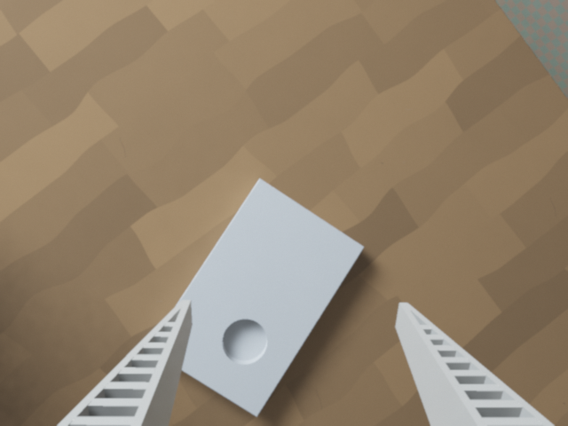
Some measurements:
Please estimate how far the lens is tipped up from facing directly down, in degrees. 5 deg
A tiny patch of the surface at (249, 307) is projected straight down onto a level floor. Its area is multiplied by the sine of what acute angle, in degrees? 90 deg
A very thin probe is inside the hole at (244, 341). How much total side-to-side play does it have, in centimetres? 2.7 cm
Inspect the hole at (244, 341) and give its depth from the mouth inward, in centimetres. 0.7 cm
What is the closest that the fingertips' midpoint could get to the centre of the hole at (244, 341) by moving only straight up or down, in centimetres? 4.2 cm
